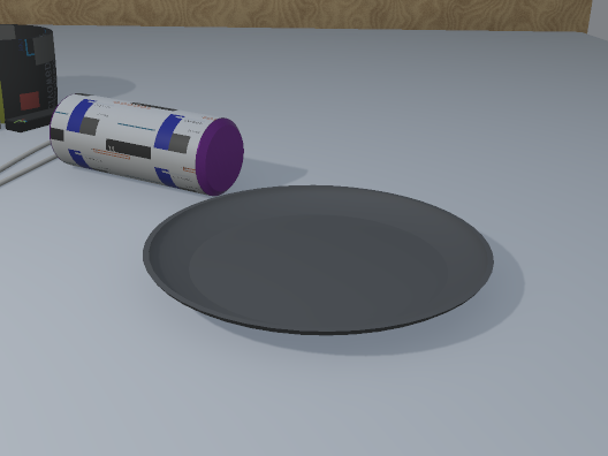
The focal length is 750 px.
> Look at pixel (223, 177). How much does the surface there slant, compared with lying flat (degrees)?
~90°
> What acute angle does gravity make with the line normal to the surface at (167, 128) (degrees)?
~41°
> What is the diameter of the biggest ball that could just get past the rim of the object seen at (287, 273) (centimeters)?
~18.0 centimetres
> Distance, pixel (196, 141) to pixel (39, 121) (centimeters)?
~23.8 centimetres
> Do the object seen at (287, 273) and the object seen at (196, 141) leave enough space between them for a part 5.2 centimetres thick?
no
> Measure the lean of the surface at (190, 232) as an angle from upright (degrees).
~64°
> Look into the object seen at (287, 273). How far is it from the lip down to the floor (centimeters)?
~1.2 centimetres
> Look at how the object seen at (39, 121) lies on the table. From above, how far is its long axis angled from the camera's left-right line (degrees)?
~60°
